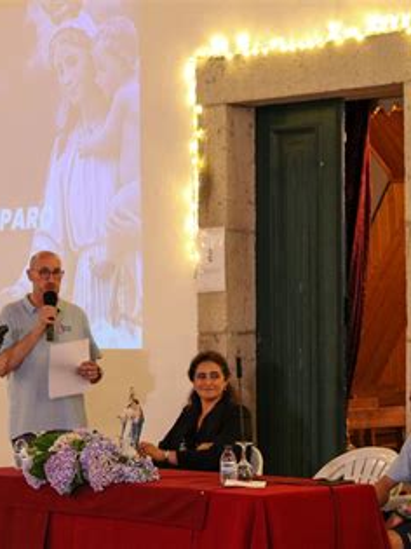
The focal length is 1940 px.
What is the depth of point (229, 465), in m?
6.564
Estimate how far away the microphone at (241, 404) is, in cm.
790.1
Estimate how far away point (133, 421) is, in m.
7.293
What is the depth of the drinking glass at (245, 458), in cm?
660.3
